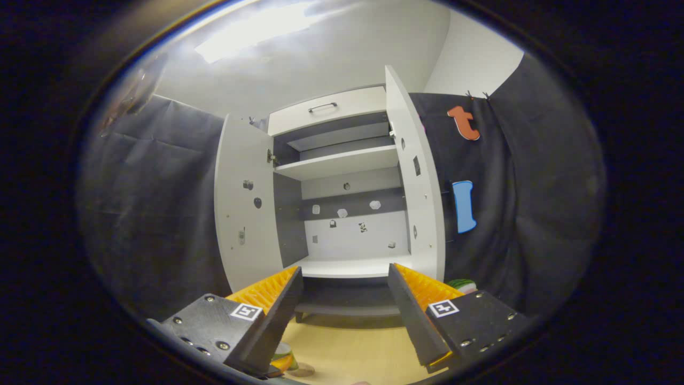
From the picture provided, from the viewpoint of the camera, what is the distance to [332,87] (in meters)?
1.83

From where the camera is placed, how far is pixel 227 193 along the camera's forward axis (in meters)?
0.37

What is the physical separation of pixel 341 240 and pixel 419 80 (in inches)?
98.61

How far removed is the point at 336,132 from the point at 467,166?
71.7cm

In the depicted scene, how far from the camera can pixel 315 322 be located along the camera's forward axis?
0.55m

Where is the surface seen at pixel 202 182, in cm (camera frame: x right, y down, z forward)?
(-78.9, -8.8, 72.5)

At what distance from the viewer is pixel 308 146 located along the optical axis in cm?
80.2

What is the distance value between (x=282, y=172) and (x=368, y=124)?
41.2 centimetres

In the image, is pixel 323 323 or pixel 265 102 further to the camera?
pixel 265 102

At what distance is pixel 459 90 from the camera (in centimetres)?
105.1

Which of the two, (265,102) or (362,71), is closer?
(362,71)

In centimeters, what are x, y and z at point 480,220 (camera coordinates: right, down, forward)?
(75.6, 15.0, 71.5)

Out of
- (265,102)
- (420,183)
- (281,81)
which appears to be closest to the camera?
(420,183)

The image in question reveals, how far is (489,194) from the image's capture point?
2.308ft

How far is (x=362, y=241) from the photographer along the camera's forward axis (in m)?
0.79

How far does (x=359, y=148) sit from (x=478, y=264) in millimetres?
1012

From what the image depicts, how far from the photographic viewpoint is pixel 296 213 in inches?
30.08

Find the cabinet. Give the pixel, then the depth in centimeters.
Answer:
(342, 203), 81.9 centimeters
